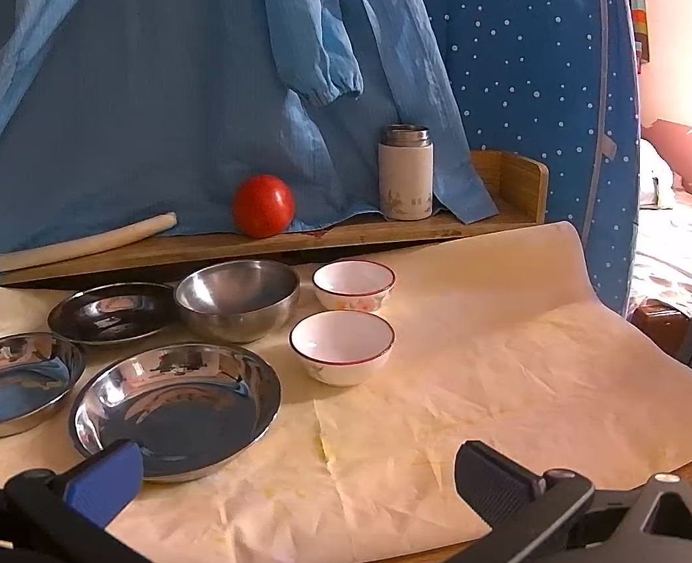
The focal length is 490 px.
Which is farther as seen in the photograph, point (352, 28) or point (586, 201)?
point (586, 201)

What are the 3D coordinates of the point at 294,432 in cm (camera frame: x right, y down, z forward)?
(-3.8, 11.3, 35.1)

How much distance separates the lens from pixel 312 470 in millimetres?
310

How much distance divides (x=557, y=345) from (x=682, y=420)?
0.151 m

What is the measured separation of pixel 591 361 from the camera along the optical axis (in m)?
0.418

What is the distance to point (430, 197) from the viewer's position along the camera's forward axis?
0.593 metres

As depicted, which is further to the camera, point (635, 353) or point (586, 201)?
point (586, 201)

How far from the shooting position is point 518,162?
0.613 metres

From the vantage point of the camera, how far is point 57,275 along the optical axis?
1.657ft

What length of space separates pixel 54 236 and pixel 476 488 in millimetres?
586

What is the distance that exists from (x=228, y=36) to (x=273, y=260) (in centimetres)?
26.9

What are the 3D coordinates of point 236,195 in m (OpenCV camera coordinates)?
(-0.126, -0.101, 0.549)

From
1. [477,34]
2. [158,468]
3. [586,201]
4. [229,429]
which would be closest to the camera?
[158,468]

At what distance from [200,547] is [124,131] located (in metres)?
0.476

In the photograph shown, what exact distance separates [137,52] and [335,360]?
422 millimetres

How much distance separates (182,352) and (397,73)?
16.10 inches

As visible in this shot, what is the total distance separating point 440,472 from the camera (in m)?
0.299

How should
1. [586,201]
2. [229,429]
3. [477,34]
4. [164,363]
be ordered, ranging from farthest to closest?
[586,201]
[477,34]
[164,363]
[229,429]

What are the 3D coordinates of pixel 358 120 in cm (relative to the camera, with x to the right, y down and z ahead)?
(1.9, -20.2, 59.1)

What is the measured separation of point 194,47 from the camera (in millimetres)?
505

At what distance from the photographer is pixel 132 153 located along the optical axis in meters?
0.538

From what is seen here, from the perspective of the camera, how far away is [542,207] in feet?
1.909

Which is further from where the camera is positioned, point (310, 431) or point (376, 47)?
point (376, 47)
